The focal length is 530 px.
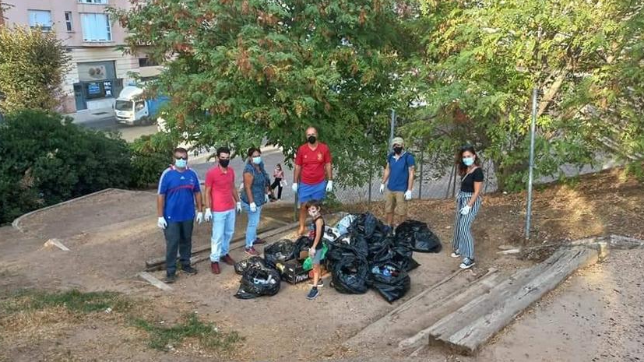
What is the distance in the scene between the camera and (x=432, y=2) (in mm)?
8950

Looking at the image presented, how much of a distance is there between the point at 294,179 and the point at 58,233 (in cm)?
542

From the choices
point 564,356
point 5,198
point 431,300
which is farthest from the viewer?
point 5,198

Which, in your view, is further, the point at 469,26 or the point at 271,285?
the point at 469,26

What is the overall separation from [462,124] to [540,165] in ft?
6.14

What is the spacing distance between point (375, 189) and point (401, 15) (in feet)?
15.4

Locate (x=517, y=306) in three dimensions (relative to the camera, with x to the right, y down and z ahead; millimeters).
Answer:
(1837, 1178, 4973)

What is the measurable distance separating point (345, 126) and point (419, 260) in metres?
3.28

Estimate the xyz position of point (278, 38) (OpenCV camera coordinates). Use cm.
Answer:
(-67, -220, 820)

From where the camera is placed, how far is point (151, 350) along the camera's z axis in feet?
15.7

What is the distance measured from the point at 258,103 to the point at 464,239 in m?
3.82

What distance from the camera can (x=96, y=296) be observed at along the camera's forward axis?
6.24m

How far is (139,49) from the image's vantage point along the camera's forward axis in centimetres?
964

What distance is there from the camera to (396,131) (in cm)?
987

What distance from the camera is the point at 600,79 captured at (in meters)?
8.02

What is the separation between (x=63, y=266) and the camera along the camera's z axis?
7.75 meters

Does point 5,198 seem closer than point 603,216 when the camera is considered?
No

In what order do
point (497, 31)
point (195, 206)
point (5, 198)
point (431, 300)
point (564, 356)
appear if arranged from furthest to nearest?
1. point (5, 198)
2. point (497, 31)
3. point (195, 206)
4. point (431, 300)
5. point (564, 356)

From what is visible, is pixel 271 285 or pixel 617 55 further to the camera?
pixel 617 55

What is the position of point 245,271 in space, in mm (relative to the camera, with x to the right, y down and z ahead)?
(-922, 1092, 6405)

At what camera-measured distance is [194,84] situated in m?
8.20

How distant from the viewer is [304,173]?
7853mm

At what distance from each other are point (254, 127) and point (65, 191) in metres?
7.25
